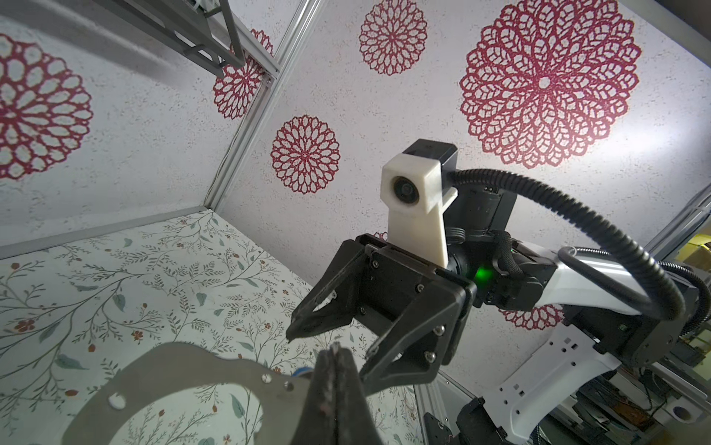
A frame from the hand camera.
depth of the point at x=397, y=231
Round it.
20 centimetres

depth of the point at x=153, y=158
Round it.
52 centimetres

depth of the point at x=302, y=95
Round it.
70 centimetres

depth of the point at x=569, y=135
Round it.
61 centimetres

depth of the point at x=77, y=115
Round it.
35 centimetres

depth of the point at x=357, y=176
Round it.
72 centimetres

